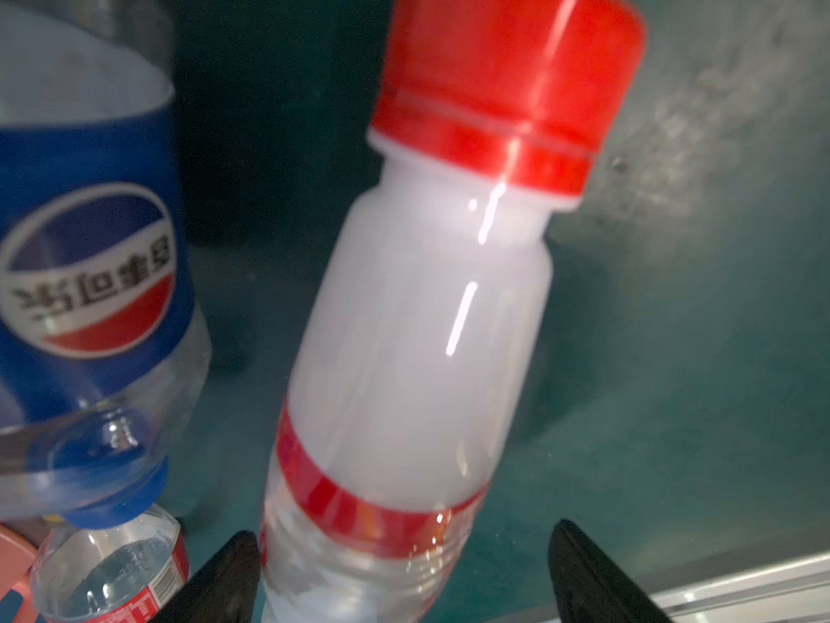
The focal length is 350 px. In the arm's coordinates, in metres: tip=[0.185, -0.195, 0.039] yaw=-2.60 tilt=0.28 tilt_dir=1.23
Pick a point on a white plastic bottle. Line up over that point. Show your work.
White plastic bottle: pixel (106, 576)
Spot straight below the gripper: (417, 435)
Gap right in the image ≈ -0.139 m
Gap up in the image ≈ -0.082 m
Image right, in the arm's axes = (cos(yaw), sin(yaw)) = (cos(-2.60), sin(-2.60)) = (-0.857, -0.516)
Image up, in the arm's axes = (-sin(yaw), cos(yaw)) = (0.516, -0.857)
Move = gap right × image right + gap up × image up = -0.139 × (-0.857, -0.516) + (-0.082) × (0.516, -0.857) = (0.077, 0.142) m
Target = tip + move = (0.185, -0.195) + (0.077, 0.142) = (0.262, -0.053) m
Length of the move = √(0.077² + 0.142²) = 0.162 m
Lined up to begin with (within 0.02 m)? 0.162 ≥ 0.02, so no
